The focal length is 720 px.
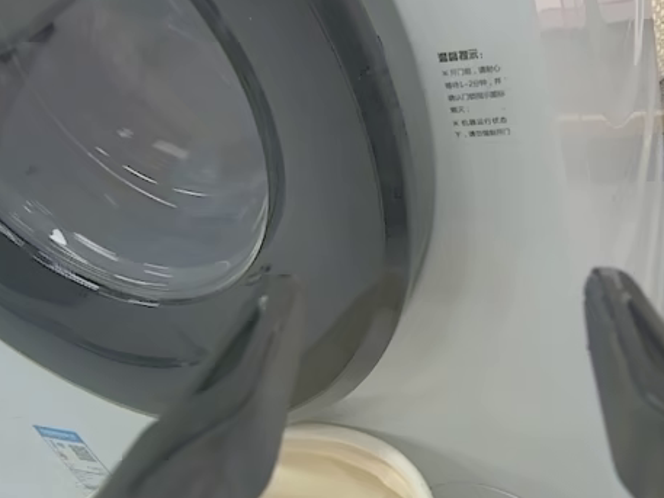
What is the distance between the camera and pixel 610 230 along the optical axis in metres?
0.470

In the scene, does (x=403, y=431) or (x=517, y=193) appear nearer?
(x=517, y=193)

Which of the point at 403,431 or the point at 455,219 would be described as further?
the point at 403,431

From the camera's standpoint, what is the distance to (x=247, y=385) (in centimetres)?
8.9

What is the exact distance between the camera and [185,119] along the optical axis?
502 mm

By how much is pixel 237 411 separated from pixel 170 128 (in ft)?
1.481

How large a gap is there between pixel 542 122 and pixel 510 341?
0.157m

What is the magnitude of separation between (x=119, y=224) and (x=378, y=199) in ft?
0.935

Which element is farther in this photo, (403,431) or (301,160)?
(403,431)

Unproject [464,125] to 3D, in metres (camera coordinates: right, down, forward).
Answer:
(0.067, -0.064, 0.362)

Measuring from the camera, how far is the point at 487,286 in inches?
16.68

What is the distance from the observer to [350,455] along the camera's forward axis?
0.552 metres

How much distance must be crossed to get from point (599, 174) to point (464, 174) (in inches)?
4.34

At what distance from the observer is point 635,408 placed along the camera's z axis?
8.2 centimetres

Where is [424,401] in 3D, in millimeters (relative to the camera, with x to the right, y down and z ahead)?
(66, 108, 513)

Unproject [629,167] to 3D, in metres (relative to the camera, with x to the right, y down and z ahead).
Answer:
(0.233, -0.063, 0.536)

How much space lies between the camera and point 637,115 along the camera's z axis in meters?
0.560

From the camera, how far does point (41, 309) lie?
1.916 feet

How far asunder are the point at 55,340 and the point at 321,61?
1.181ft

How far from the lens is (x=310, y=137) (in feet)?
1.216

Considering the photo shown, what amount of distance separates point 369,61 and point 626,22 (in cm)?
29.3
